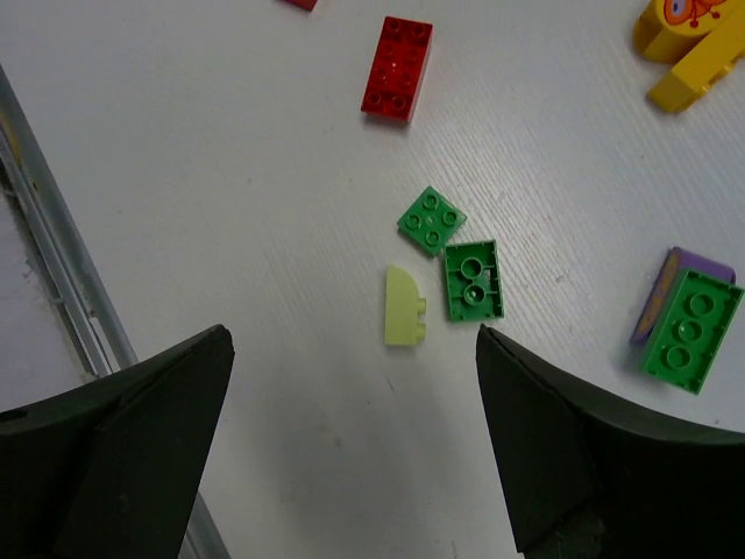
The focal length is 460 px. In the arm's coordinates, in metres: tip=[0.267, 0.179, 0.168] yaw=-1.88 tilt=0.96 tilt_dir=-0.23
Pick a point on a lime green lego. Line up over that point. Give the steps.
Lime green lego: at (404, 305)
Where the gripper would land: (387, 328)
Gap right in the image ≈ 0.010 m
Gap up in the image ≈ 0.014 m
Image right, in the arm's axes = (cos(yaw), sin(yaw)) = (cos(-1.88), sin(-1.88)) = (-0.304, -0.953)
Image up, in the arm's axes = (-sin(yaw), cos(yaw)) = (0.953, -0.304)
Move = gap right · image right + gap up · image up = 0.010 · (-0.304, -0.953) + 0.014 · (0.953, -0.304) = (0.010, -0.014) m
New position = tip + move = (0.267, 0.179) + (0.010, -0.014) = (0.277, 0.165) m
Length of the move = √(0.010² + (-0.014)²) = 0.017 m
Lined up already (within 0.02 m)? 0.017 < 0.02, so yes
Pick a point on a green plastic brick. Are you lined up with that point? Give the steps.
Green plastic brick: at (681, 348)
Where the gripper would land: (387, 328)
Gap right in the image ≈ 0.165 m
Gap up in the image ≈ -0.010 m
Image right, in the arm's axes = (cos(yaw), sin(yaw)) = (cos(-1.88), sin(-1.88)) = (-0.304, -0.953)
Image up, in the arm's axes = (-sin(yaw), cos(yaw)) = (0.953, -0.304)
Move = gap right · image right + gap up · image up = 0.165 · (-0.304, -0.953) + (-0.010) · (0.953, -0.304) = (-0.060, -0.154) m
New position = tip + move = (0.267, 0.179) + (-0.060, -0.154) = (0.207, 0.025) m
Length of the move = √((-0.060)² + (-0.154)²) = 0.165 m
Lined up (within 0.02 m)? 0.165 ≥ 0.02, so no
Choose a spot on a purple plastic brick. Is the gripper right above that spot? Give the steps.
Purple plastic brick: at (679, 259)
Where the gripper would land: (387, 328)
Gap right in the image ≈ 0.171 m
Gap up in the image ≈ 0.041 m
Image right, in the arm's axes = (cos(yaw), sin(yaw)) = (cos(-1.88), sin(-1.88)) = (-0.304, -0.953)
Image up, in the arm's axes = (-sin(yaw), cos(yaw)) = (0.953, -0.304)
Move = gap right · image right + gap up · image up = 0.171 · (-0.304, -0.953) + 0.041 · (0.953, -0.304) = (-0.013, -0.175) m
New position = tip + move = (0.267, 0.179) + (-0.013, -0.175) = (0.254, 0.004) m
Length of the move = √((-0.013)² + (-0.175)²) = 0.175 m
Lined up (within 0.02 m)? 0.175 ≥ 0.02, so no
